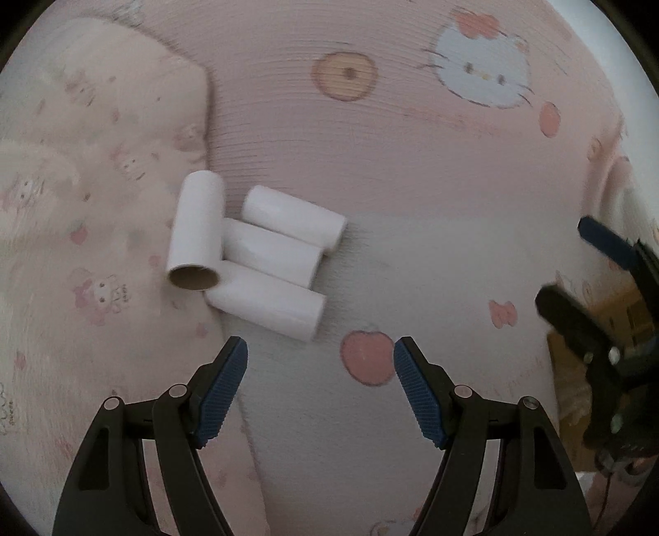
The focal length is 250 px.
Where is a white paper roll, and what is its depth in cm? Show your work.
Position in the image: (280, 306)
Edges: (218, 284), (319, 320)
Size in the image = sqrt((319 - 218)^2 + (320 - 284)^2) = 107 px
Actual size ≈ 8.1 cm
Depth = focal length * actual size / size in the image = 250 * 8.1 / 107 = 18.9 cm
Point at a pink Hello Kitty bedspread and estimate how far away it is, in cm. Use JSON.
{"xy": [463, 132], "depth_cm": 24.3}
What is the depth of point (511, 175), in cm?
27.4
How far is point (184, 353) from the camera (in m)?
0.148
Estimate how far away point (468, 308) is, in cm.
24.7
